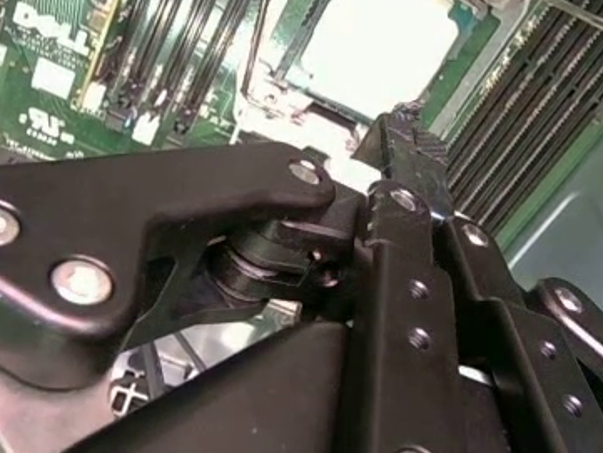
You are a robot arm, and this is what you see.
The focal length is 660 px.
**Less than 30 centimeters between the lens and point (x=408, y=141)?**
yes

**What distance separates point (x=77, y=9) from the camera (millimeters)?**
224 millimeters or so.

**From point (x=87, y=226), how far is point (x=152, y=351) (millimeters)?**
~189 millimeters

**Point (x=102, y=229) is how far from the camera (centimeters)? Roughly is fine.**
About 8 centimeters.

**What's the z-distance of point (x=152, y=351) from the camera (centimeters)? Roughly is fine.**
26 centimeters from the camera.

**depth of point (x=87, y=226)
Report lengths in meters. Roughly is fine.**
Point (x=87, y=226) sits about 0.08 meters away.

